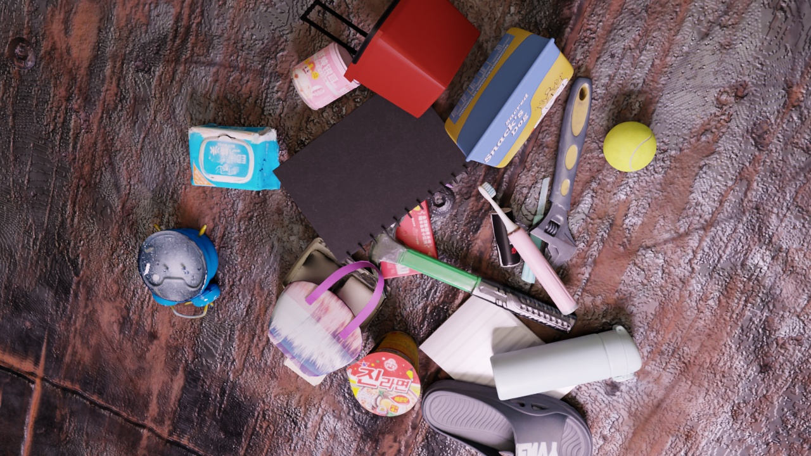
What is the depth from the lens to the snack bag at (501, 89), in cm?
70.7
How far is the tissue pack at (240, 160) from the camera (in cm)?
86.0
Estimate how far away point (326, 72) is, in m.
0.774
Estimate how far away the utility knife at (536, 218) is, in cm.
83.6
